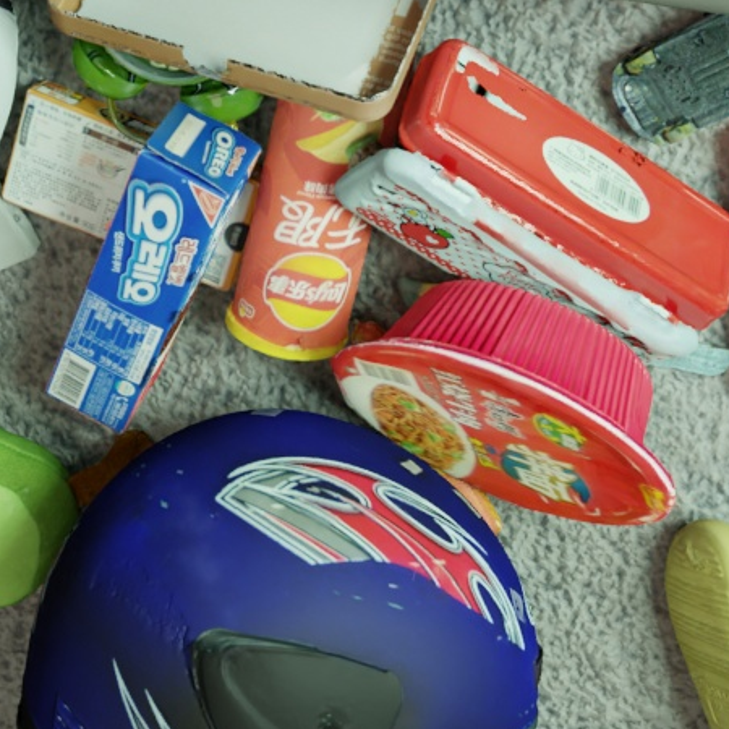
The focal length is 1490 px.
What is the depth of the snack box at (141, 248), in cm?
84.5
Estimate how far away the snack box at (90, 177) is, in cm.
88.2
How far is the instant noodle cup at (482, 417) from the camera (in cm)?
79.7
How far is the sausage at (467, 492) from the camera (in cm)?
88.3
